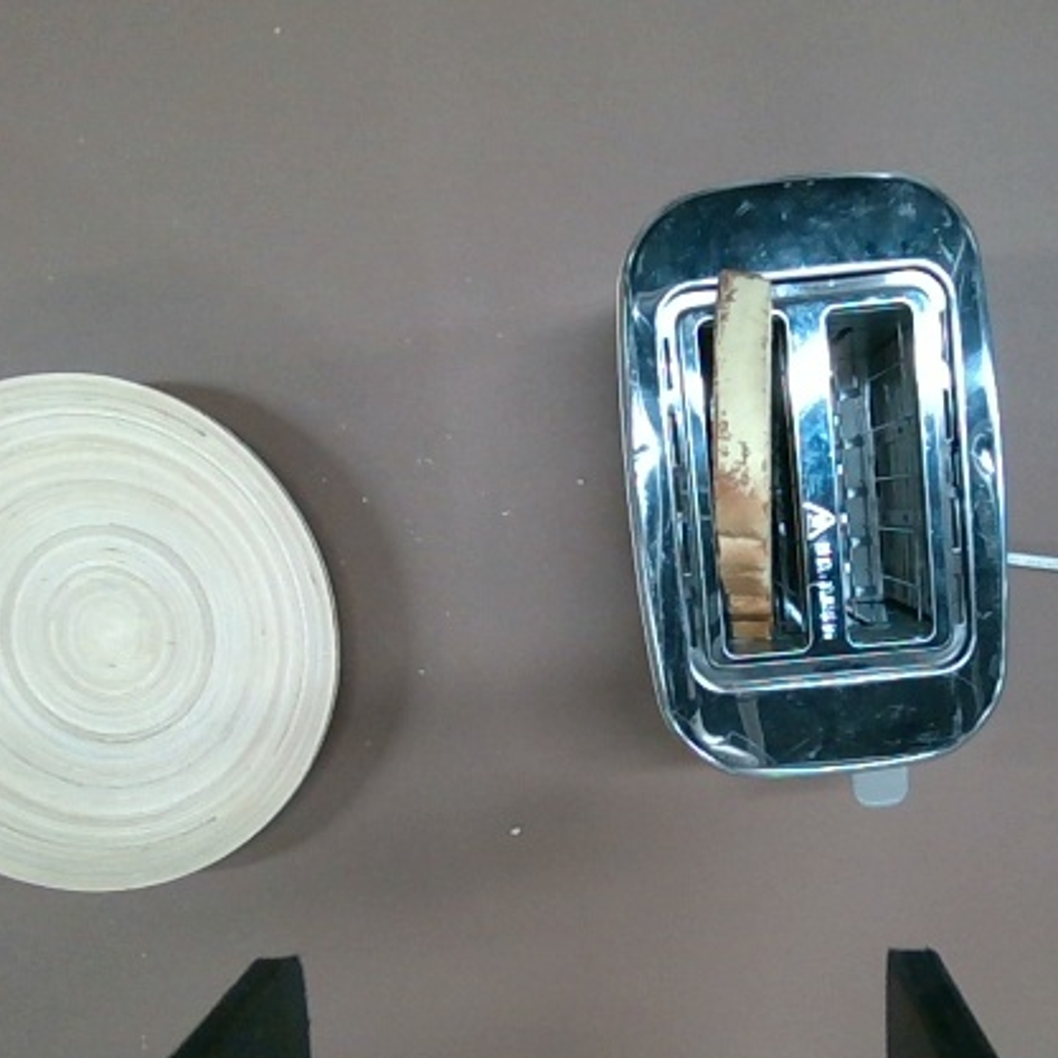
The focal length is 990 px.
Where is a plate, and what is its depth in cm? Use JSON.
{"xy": [95, 658], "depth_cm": 59.7}
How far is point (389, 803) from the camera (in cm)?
60.9
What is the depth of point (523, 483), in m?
0.587
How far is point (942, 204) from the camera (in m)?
0.396
